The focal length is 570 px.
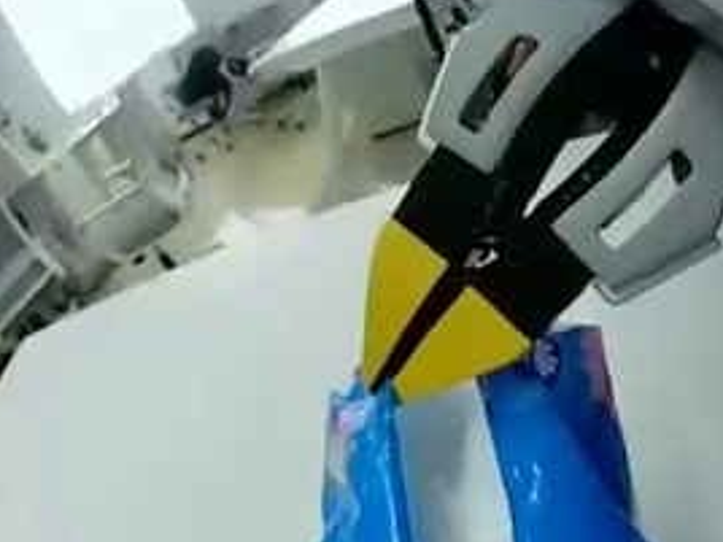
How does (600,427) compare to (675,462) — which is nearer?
(600,427)

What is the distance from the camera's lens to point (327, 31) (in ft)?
6.09

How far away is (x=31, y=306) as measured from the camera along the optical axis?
2.50m

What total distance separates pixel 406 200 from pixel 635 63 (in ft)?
0.21

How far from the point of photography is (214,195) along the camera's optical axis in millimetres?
3362

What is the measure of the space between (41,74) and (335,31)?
14.219 ft

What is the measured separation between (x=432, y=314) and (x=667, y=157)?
0.223 feet

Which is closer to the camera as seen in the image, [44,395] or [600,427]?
[600,427]

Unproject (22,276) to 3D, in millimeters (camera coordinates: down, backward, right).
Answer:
(-57, -2429, -1638)

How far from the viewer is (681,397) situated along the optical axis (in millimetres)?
283

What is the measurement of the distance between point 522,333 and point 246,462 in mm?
324

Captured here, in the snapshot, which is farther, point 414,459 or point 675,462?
point 675,462

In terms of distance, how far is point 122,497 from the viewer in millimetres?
430

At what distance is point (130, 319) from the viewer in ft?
2.29

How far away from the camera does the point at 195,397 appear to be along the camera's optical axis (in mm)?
491

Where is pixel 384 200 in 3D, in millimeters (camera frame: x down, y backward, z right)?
(-77, -624, 24)

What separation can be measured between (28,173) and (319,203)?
150.6 centimetres

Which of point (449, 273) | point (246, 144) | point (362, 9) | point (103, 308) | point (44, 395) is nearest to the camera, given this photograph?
point (449, 273)

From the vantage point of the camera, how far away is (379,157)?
2.56 metres

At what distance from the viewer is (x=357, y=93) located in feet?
7.28

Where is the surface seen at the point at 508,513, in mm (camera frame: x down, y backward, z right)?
(55, -118, 33)

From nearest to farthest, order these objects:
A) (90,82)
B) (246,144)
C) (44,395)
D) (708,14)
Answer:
(708,14) < (44,395) < (246,144) < (90,82)

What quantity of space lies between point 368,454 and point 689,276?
31.3 cm
